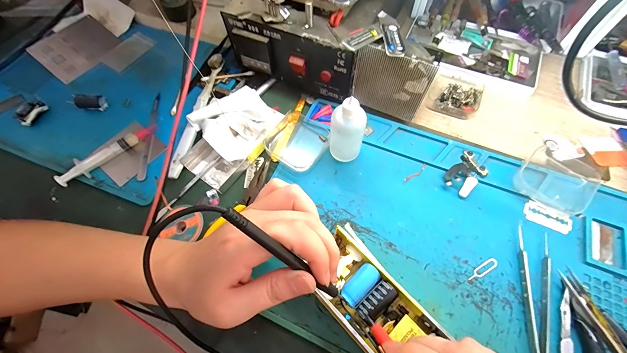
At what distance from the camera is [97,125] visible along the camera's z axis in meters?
0.34

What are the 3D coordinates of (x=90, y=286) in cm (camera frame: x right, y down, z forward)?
(-17.4, 8.6, 21.1)

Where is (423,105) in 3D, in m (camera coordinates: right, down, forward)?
(0.142, -0.091, 0.349)

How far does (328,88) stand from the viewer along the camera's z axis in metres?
0.33

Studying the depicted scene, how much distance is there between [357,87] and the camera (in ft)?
1.05

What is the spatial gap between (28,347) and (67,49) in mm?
1029

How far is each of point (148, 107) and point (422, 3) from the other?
0.41 meters

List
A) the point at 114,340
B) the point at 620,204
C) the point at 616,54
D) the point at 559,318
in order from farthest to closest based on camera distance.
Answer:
the point at 114,340 → the point at 616,54 → the point at 620,204 → the point at 559,318

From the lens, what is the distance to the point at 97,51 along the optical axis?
39.7 centimetres

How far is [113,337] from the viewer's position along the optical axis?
3.003ft

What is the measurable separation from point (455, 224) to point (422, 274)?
0.206 feet

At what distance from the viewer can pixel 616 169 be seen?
295 mm

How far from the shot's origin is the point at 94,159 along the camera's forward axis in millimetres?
303

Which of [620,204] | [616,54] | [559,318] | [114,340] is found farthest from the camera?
[114,340]

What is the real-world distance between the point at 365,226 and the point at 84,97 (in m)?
0.38

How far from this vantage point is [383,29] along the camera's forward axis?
0.27 m

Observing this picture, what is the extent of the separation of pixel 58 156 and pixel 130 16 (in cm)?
24.0

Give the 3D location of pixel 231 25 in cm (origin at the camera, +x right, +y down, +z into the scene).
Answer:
(-9.4, -17.3, 31.0)

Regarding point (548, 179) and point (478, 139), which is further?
point (478, 139)

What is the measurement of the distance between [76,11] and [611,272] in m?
0.74

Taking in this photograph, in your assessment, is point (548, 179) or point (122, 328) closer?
point (548, 179)

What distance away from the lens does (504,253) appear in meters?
0.26
